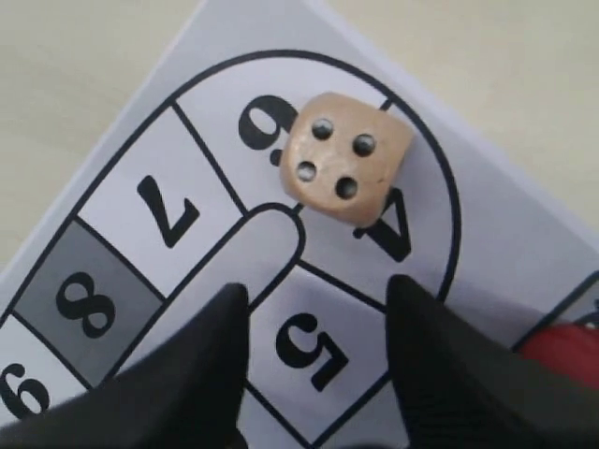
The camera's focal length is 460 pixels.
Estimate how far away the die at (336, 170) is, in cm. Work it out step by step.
Actual size ≈ 2.9 cm
Opposite edges: (319, 211), (364, 103)
Size in pixels = √((364 − 319)² + (211 − 103)²) = 117 px
Depth = focal length × actual size / size in pixels = 460 × 2.9 / 117 = 11.4 cm
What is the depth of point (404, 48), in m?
0.14
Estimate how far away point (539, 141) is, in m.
0.13
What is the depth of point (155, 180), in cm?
16.0
